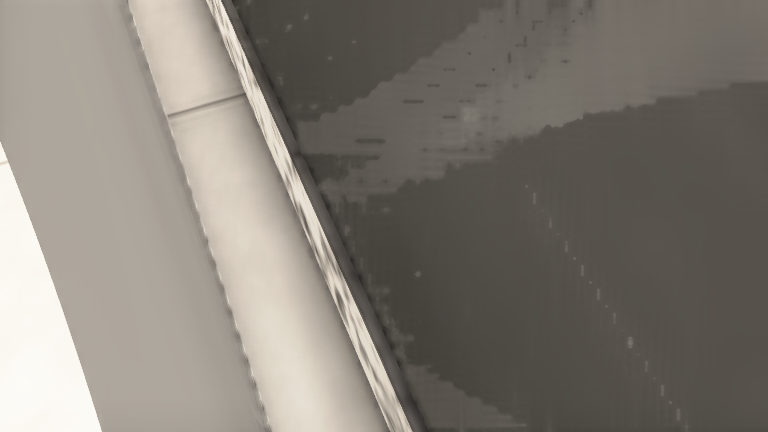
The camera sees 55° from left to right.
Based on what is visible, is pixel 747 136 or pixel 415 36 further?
pixel 415 36

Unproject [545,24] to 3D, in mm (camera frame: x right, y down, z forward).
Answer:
(41, -49, 189)

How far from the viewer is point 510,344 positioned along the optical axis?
0.955 ft

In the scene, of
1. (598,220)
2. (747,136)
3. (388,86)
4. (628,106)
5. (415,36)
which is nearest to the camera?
(747,136)

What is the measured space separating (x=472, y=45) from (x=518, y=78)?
0.03 metres

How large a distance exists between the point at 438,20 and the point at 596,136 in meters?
0.09

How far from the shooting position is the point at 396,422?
55.7cm

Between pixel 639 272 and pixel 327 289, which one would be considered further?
pixel 327 289

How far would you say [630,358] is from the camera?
20.3cm

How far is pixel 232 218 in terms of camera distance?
725 mm

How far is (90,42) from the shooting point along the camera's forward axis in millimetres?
58

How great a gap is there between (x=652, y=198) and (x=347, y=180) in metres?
0.33

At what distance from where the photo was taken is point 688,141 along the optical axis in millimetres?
150

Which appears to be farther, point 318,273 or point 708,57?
point 318,273

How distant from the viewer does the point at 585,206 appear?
199 millimetres

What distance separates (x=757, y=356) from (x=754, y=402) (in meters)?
0.01

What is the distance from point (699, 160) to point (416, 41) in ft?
0.50

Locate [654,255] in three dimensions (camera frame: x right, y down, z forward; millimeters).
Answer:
(64, 9, 175)

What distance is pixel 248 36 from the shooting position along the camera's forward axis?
2.377 feet

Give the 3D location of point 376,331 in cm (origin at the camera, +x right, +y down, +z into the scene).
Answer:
(-0.6, 8.6, 54.6)

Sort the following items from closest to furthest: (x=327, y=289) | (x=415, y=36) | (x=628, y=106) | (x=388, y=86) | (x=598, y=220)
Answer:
(x=628, y=106) → (x=598, y=220) → (x=415, y=36) → (x=388, y=86) → (x=327, y=289)

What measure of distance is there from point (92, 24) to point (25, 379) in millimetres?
644

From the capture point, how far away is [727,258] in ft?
0.49
